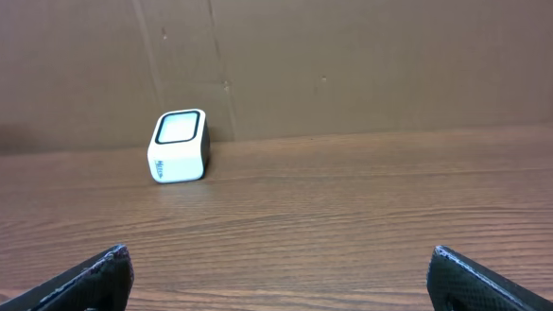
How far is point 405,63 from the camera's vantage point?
1.796 feet

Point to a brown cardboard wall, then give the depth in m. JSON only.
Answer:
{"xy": [356, 47], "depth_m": 0.544}

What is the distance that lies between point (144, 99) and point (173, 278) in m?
0.428

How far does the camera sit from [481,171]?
0.450m

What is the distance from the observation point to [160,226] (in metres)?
0.421

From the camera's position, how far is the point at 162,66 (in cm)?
60.2

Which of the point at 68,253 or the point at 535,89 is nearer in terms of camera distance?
the point at 68,253

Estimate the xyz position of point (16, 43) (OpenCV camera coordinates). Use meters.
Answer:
(-0.527, -0.228, 0.614)

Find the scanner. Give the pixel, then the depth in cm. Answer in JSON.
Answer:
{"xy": [179, 146], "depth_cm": 50.4}

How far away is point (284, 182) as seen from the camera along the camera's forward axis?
48.5 cm

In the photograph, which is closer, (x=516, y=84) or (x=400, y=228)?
(x=400, y=228)

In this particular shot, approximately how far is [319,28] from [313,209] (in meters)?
0.322

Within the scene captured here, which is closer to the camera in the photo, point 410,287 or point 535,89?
point 410,287

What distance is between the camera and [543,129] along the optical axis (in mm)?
542

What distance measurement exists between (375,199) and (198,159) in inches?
11.08

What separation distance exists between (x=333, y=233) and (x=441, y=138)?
326mm

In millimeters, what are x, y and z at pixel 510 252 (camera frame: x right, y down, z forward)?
(242, 100, 314)

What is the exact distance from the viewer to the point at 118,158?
644 millimetres

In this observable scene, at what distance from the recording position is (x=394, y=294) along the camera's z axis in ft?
0.943
